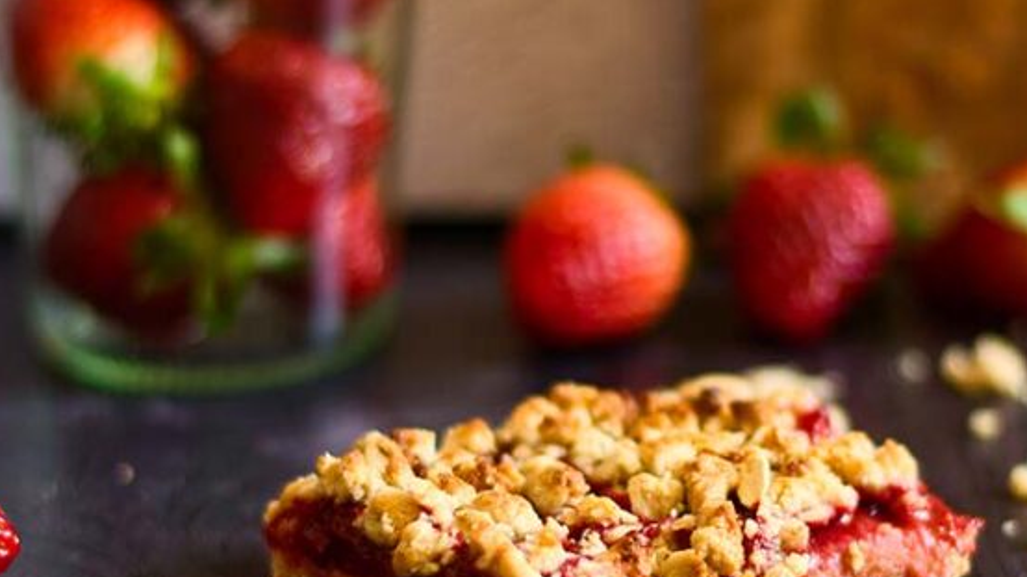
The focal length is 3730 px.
(1) Find the depth of the fresh strawberry at pixel [809, 225]. Round it.
Solution: It's roughly 0.62 meters from the lens.
(2) Guess how far the glass jar is from the lens. Round it.
Solution: Depth: 0.59 meters.
(3) If you stretched a string from the glass jar at pixel [212, 101] straight to the fresh strawberry at pixel [809, 225], how long would it be? Round it.
Solution: Around 0.10 meters.
(4) How far from the camera would you say pixel [788, 184] is? Round it.
Solution: About 0.63 meters.
(5) Give the depth of pixel [126, 125] relative to the camera. Round it.
Solution: Close to 0.59 meters.
(6) Give me the depth of pixel [825, 360]. Round it.
Solution: Roughly 0.63 meters from the viewpoint.
(7) How far into the scene is pixel [228, 119], counting from the camera? Round it.
Solution: 0.58 meters.
(8) If you measured straight from pixel [228, 119] to pixel [788, 184] with a ruler, what would you get? Round it.
Solution: About 0.10 meters.
